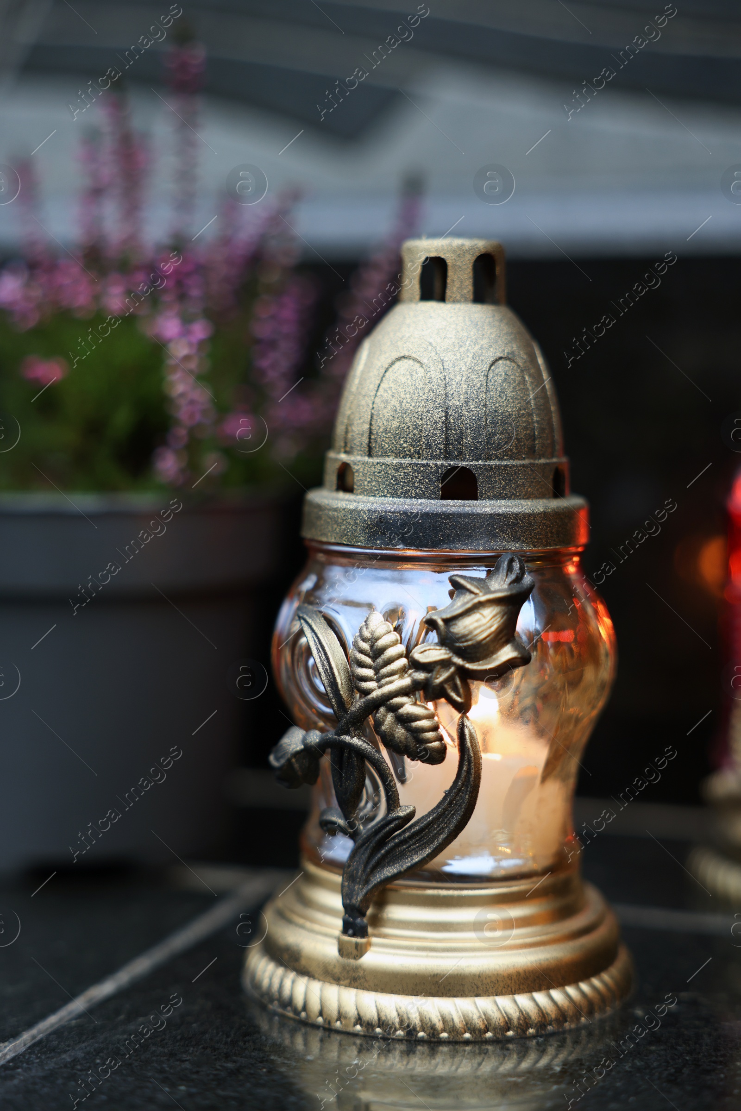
Prompt: how wide the golden metal lid seen at (x=449, y=421) is in inches? Just the number.
Response: 3.4

Prompt: I need the width of the amber glass seen at (x=500, y=708). I need it in inches. Just the number.
Response: 4.2

Prompt: what length is the metal leaf ornament seen at (x=403, y=724)
I need it in inches. Just the number.
Response: 4.4

Prompt: Tell me how far it is between the metal leaf ornament seen at (x=403, y=724) and the golden base of lantern seen at (x=443, y=958). I need it in inches. Just the number.
Response: 2.6

